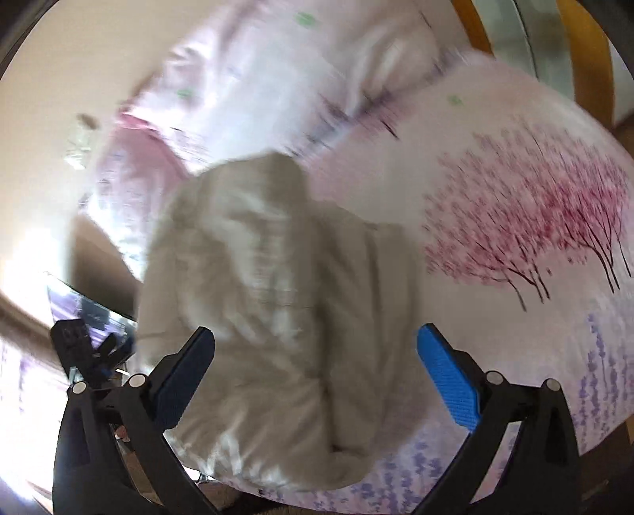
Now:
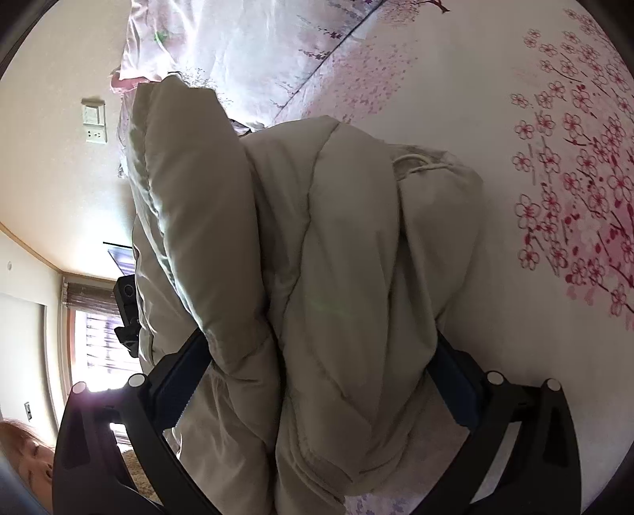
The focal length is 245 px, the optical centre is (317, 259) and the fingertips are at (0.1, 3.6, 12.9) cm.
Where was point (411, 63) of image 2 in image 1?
[366, 172]
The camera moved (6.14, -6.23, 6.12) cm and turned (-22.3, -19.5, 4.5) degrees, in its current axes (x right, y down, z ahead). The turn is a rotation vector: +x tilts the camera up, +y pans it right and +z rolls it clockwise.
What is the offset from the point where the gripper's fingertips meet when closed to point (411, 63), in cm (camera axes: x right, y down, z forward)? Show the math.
In image 1: (366, 172)
Lens distortion: too large to triangulate
Depth ≈ 12.5 cm
Right of the camera ≈ 6.8 cm
Down from the camera ≈ -14.3 cm
Offset = (right, down, depth) - fingertips = (6.8, -14.3, 12.5) - (0.1, 3.6, 12.9) = (6.7, -17.9, -0.4) cm
If I closed now, would that point be between the fingertips? no
